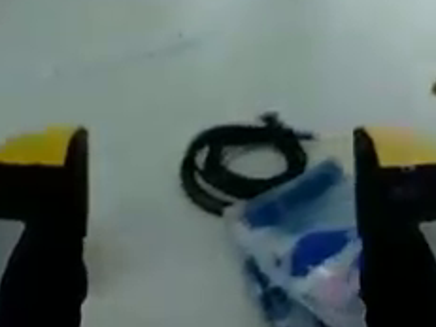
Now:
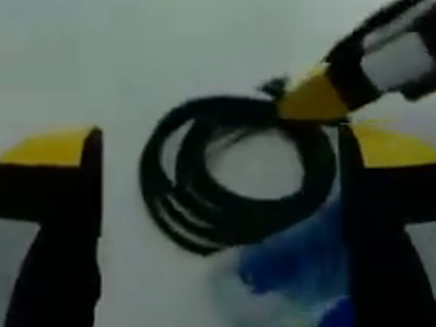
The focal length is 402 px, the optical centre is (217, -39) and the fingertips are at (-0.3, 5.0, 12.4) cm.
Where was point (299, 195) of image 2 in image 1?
[285, 173]
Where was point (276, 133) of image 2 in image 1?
[272, 145]
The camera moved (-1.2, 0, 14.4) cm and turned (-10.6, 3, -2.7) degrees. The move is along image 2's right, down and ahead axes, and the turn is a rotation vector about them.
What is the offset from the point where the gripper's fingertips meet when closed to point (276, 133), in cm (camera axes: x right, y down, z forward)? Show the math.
Match in image 1: (272, 145)
Lens distortion: too large to triangulate
Estimated depth ≈ 23.8 cm
Right of the camera ≈ 3.8 cm
Down from the camera ≈ 11.0 cm
Offset = (right, down, depth) − fingertips = (3.8, 11.0, 23.8) − (-0.3, 5.0, 12.4) = (4.1, 6.0, 11.4) cm
Between the fingers? no
